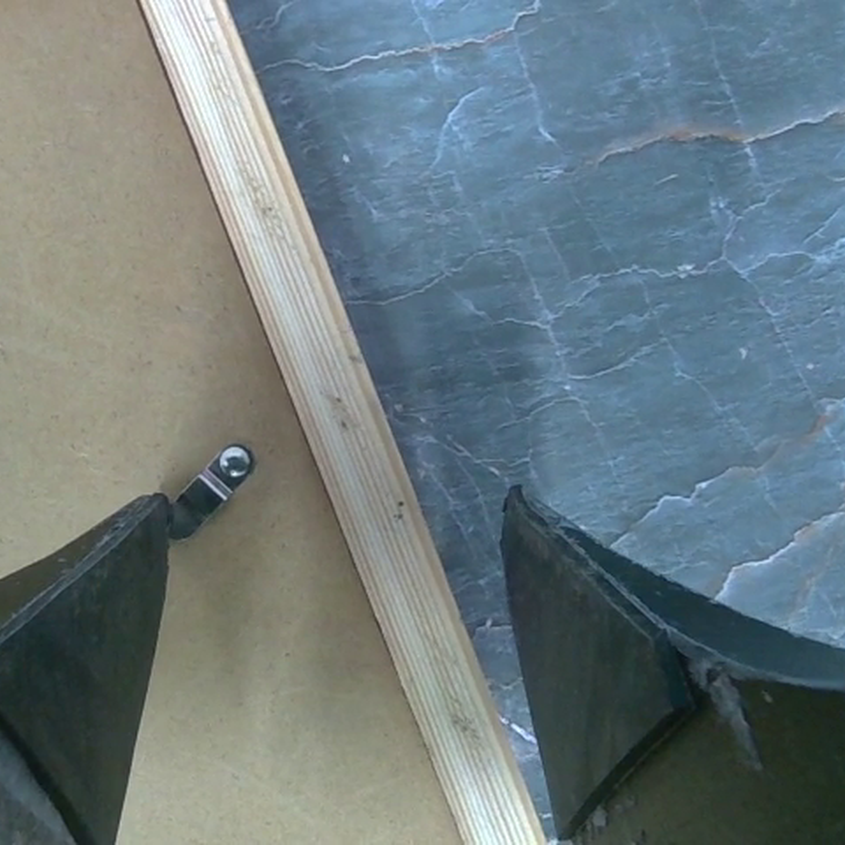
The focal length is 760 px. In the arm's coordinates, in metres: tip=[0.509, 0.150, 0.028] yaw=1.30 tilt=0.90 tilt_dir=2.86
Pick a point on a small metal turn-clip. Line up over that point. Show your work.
Small metal turn-clip: pixel (222, 472)
Going straight down, the gripper lands at: (334, 506)
Error right in the picture ≈ -0.024 m
Error up in the picture ≈ 0.007 m
Picture right, in the arm's axes = (cos(yaw), sin(yaw)) = (cos(1.30), sin(1.30)) = (0.267, 0.964)
Picture up, in the arm's axes = (-sin(yaw), cos(yaw)) = (-0.964, 0.267)
Move = error right · picture right + error up · picture up = -0.024 · (0.267, 0.964) + 0.007 · (-0.964, 0.267) = (-0.013, -0.021) m
Goal = tip + move = (0.509, 0.150) + (-0.013, -0.021) = (0.496, 0.129) m
Length of the move = √((-0.013)² + (-0.021)²) = 0.025 m
Lined up before moving (within 0.02 m)? 0.025 ≥ 0.02, so no
